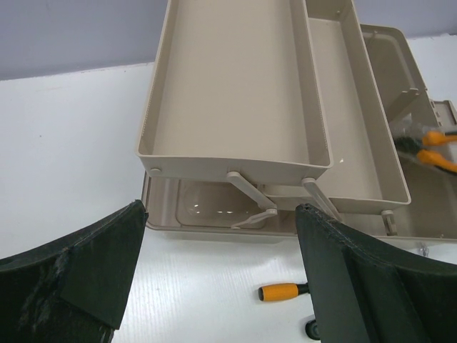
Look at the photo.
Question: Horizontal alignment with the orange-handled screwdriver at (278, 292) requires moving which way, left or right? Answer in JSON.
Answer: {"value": "right"}

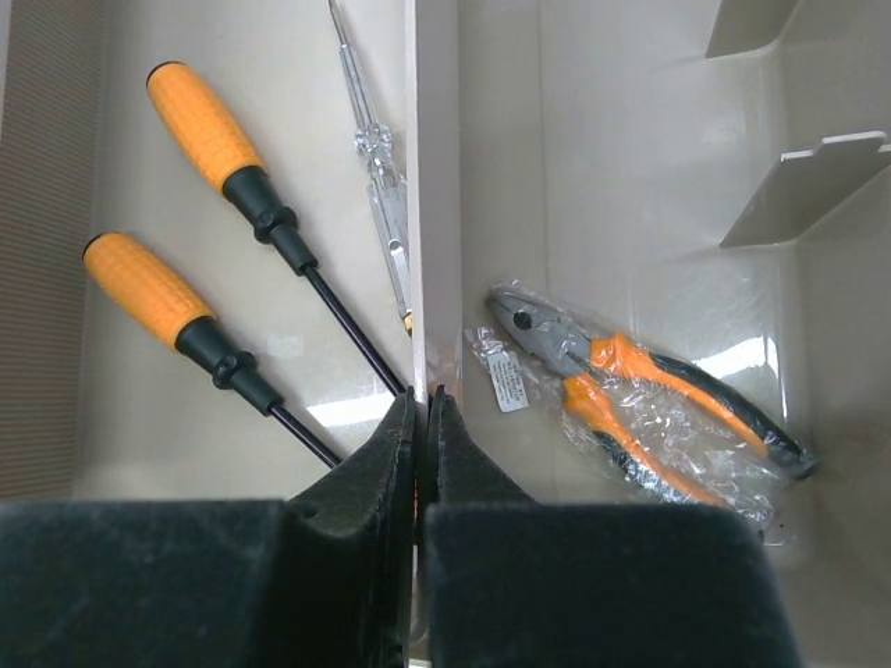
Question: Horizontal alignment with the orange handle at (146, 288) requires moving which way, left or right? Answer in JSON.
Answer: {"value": "left"}

